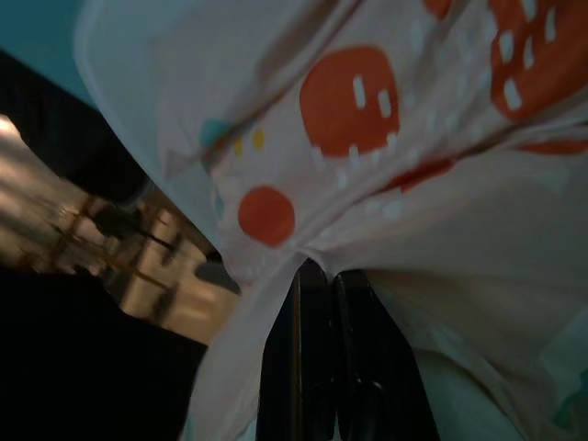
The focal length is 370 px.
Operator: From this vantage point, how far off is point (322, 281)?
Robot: I'd say 9.0 cm.
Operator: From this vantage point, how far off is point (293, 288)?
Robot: About 8.7 cm.
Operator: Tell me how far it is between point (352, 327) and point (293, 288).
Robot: 1.8 cm
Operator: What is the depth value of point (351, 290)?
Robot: Its depth is about 8.5 cm.
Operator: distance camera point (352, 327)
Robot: Roughly 7.5 cm.
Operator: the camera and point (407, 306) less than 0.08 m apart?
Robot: no
